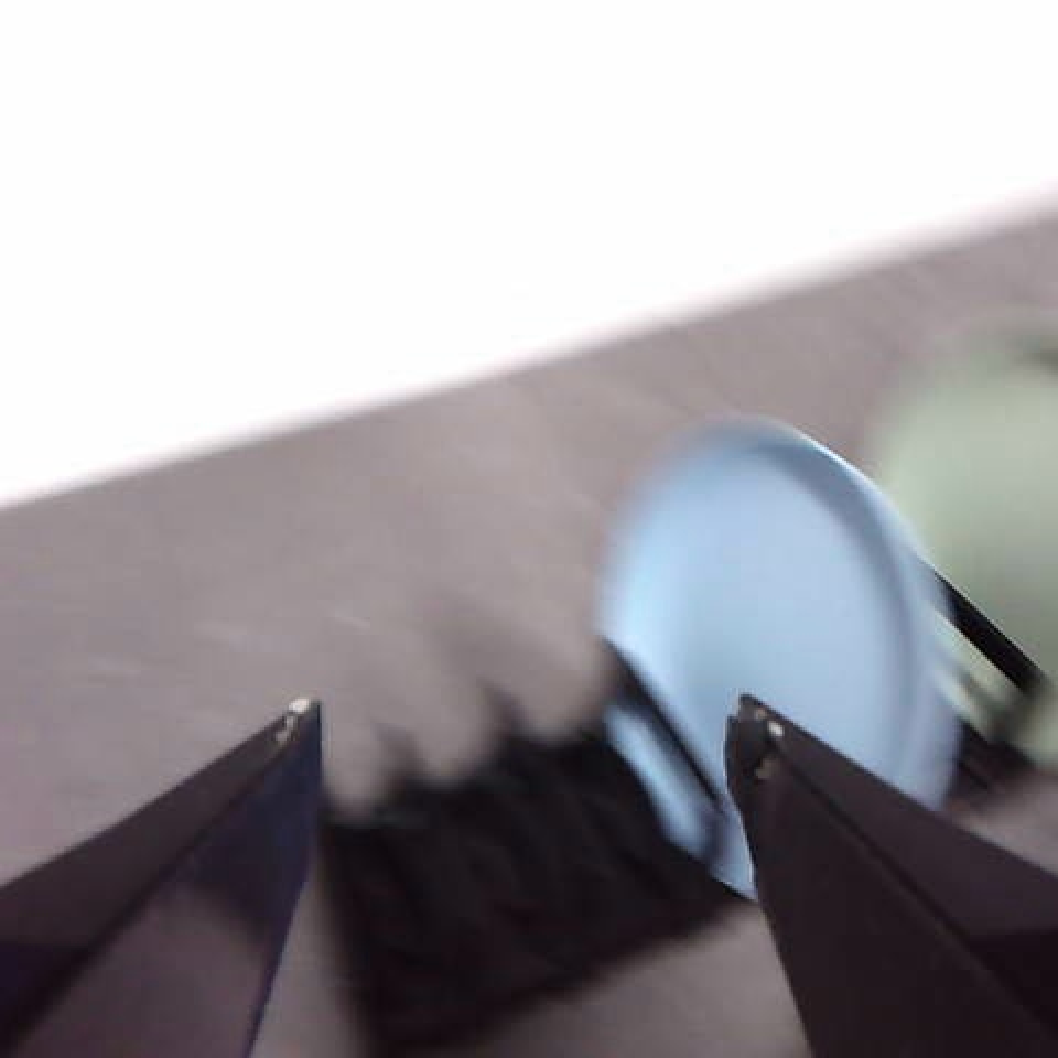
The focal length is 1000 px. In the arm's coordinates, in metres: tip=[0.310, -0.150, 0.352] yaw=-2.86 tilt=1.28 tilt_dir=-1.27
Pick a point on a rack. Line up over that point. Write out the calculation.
Rack: at (492, 882)
Going straight down, the gripper lands: below the image
Error right in the image ≈ -0.037 m
Error up in the image ≈ 0.188 m
Image right, in the arm's axes = (cos(yaw), sin(yaw)) = (cos(-2.86), sin(-2.86)) = (-0.961, -0.278)
Image up, in the arm's axes = (-sin(yaw), cos(yaw)) = (0.278, -0.961)
Move = error right * image right + error up * image up = -0.037 * (-0.961, -0.278) + 0.188 * (0.278, -0.961) = (0.088, -0.170) m
Goal = tip + move = (0.310, -0.150) + (0.088, -0.170) = (0.398, -0.320) m
Distance to move = sqrt(0.088^2 + (-0.170)^2) = 0.191 m
Lined up before moving (within 0.02 m)? 0.191 >= 0.02, so no
